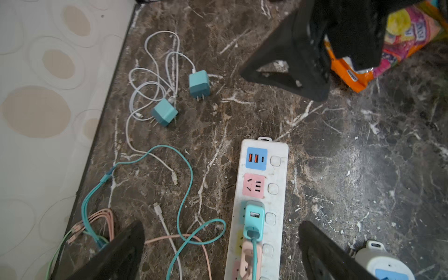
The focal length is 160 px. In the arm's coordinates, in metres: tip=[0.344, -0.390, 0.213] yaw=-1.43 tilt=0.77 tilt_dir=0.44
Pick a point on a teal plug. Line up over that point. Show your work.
Teal plug: at (253, 219)
Where the gripper would land: (246, 205)
Error right in the image: about 0.009 m
Error up in the image: about -0.016 m
Image right, in the arm's axes = (cos(yaw), sin(yaw)) = (cos(-1.43), sin(-1.43)) = (0.140, -0.990)
Image up, in the arm's axes = (-sin(yaw), cos(yaw)) = (0.990, 0.140)
Move = error right * image right + error up * image up = 0.009 * (0.140, -0.990) + (-0.016) * (0.990, 0.140) = (-0.015, -0.011) m
New position = tip + move = (0.344, -0.390) + (-0.015, -0.011) = (0.329, -0.401) m
Distance to move = sqrt((-0.015)^2 + (-0.011)^2) = 0.019 m
Lined up to begin with (within 0.02 m)? 0.019 < 0.02, so yes
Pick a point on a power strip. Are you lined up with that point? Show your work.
Power strip: at (279, 174)
Where the gripper would land: (246, 205)
Error right in the image: about 0.049 m
Error up in the image: about 0.040 m
Image right, in the arm's axes = (cos(yaw), sin(yaw)) = (cos(-1.43), sin(-1.43)) = (0.140, -0.990)
Image up, in the arm's axes = (-sin(yaw), cos(yaw)) = (0.990, 0.140)
Move = error right * image right + error up * image up = 0.049 * (0.140, -0.990) + 0.040 * (0.990, 0.140) = (0.046, -0.043) m
New position = tip + move = (0.344, -0.390) + (0.046, -0.043) = (0.390, -0.433) m
Distance to move = sqrt(0.046^2 + (-0.043)^2) = 0.063 m
Lined up (within 0.02 m)? 0.063 >= 0.02, so no
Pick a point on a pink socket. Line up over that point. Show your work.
Pink socket: at (253, 186)
Where the gripper would land: (246, 205)
Error right in the image: about 0.007 m
Error up in the image: about 0.023 m
Image right, in the arm's axes = (cos(yaw), sin(yaw)) = (cos(-1.43), sin(-1.43)) = (0.140, -0.990)
Image up, in the arm's axes = (-sin(yaw), cos(yaw)) = (0.990, 0.140)
Move = error right * image right + error up * image up = 0.007 * (0.140, -0.990) + 0.023 * (0.990, 0.140) = (0.024, -0.004) m
New position = tip + move = (0.344, -0.390) + (0.024, -0.004) = (0.368, -0.394) m
Distance to move = sqrt(0.024^2 + (-0.004)^2) = 0.024 m
Lined up to begin with (within 0.02 m)? 0.024 >= 0.02, so no
